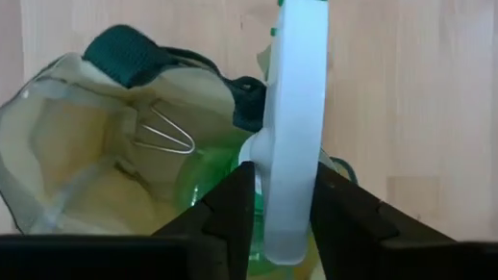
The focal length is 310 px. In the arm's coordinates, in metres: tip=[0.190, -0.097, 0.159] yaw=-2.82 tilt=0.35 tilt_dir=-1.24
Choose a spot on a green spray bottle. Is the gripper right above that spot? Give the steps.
Green spray bottle: pixel (291, 59)
Going straight down, the gripper lands at: (279, 175)
Error right in the image ≈ 0.002 m
Error up in the image ≈ 0.037 m
Image right, in the arm's axes = (cos(yaw), sin(yaw)) = (cos(-2.82), sin(-2.82)) = (-0.949, -0.316)
Image up, in the arm's axes = (-sin(yaw), cos(yaw)) = (0.316, -0.949)
Move = error right × image right + error up × image up = 0.002 × (-0.949, -0.316) + 0.037 × (0.316, -0.949) = (0.010, -0.036) m
Target = tip + move = (0.190, -0.097) + (0.010, -0.036) = (0.200, -0.133) m
Distance to move = √(0.010² + (-0.036)²) = 0.037 m
Lined up (within 0.02 m)? 0.037 ≥ 0.02, so no
